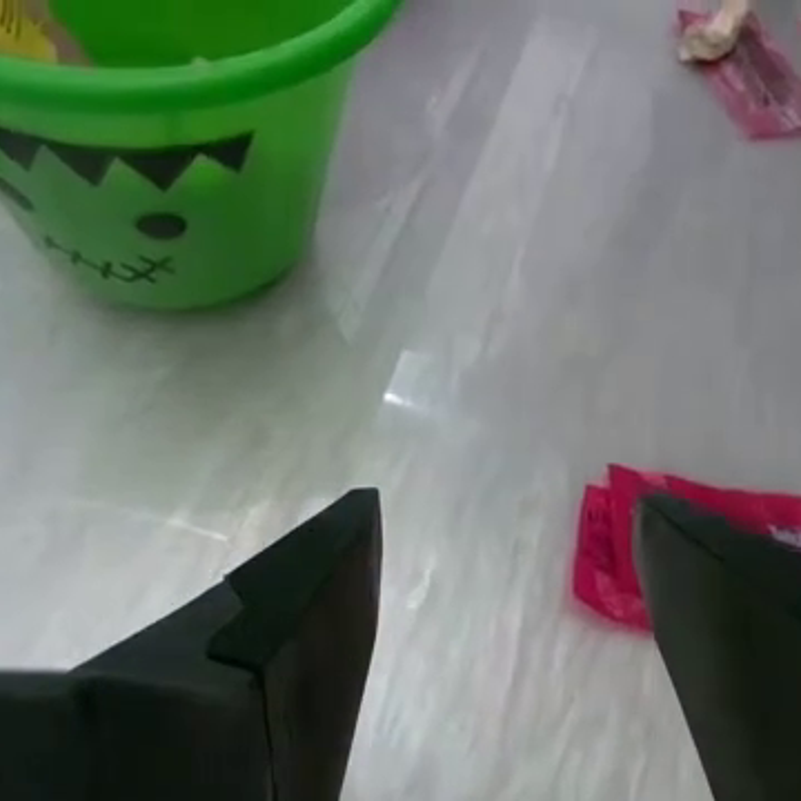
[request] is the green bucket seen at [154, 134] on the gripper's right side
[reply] no
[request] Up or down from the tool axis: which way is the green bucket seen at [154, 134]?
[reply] up
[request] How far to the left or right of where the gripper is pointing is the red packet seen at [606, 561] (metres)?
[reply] 0.048 to the right
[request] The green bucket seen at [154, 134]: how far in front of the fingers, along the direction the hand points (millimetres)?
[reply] 103
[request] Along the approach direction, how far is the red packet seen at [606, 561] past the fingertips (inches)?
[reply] 5.3
